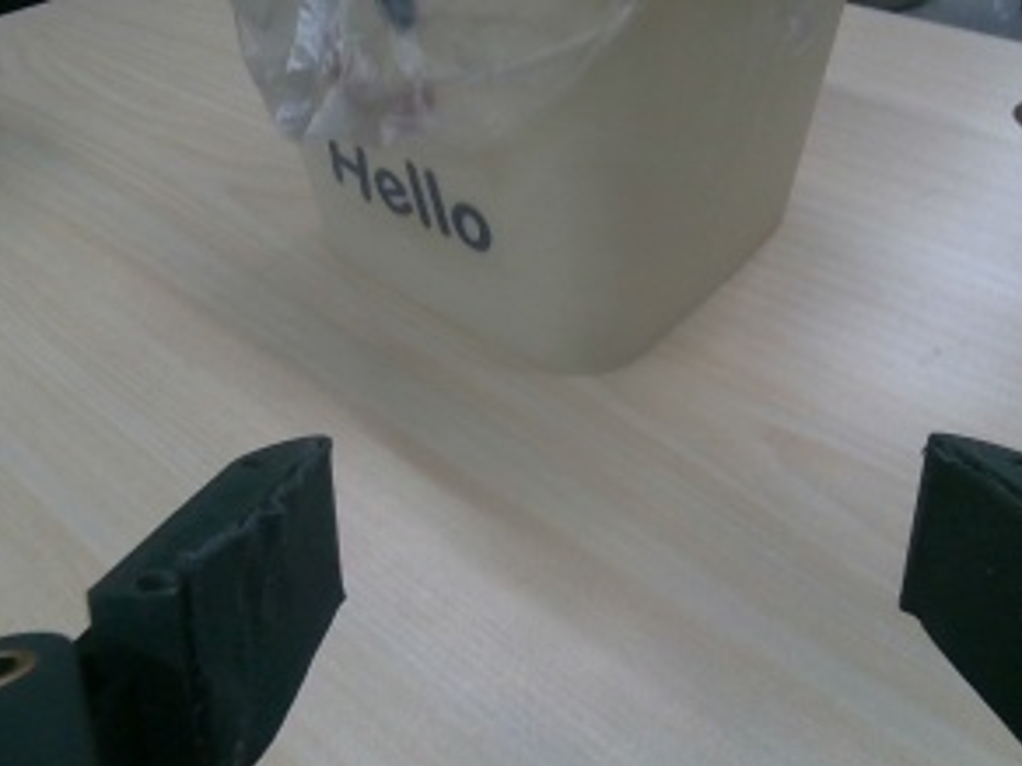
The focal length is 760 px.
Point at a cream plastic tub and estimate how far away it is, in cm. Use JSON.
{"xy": [561, 225], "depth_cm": 20.1}
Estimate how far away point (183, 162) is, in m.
0.336
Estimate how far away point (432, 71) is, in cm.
18.4
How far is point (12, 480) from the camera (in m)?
0.218
